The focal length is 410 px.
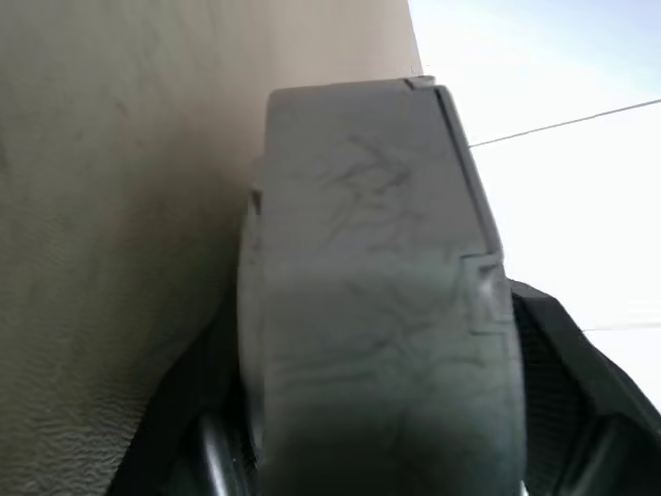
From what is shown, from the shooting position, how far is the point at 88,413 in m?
0.066

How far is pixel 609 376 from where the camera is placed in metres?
0.063

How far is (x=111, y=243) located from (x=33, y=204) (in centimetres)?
1.3

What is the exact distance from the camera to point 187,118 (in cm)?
9.2

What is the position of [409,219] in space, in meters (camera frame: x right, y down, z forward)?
(0.012, -0.005, 0.062)

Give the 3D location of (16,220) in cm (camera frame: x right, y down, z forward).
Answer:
(-4.8, -0.5, 6.1)

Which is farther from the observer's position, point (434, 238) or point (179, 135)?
point (179, 135)

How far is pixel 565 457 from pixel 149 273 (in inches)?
3.10

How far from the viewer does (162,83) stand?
0.289ft

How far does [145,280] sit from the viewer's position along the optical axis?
7.7 cm

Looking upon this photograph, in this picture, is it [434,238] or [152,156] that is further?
[152,156]

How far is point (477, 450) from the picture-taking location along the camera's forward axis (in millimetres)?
58

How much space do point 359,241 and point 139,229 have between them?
4.5 cm

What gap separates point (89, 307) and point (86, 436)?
0.069ft

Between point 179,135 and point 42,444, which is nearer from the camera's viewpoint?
point 42,444

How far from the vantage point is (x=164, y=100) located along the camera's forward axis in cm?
8.8

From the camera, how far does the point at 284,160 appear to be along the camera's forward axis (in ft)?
0.232

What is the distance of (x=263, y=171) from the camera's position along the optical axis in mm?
70

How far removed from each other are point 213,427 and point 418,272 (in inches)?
1.52

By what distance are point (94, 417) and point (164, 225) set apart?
37mm

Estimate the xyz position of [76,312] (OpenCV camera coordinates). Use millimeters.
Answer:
(-43, 10, 67)
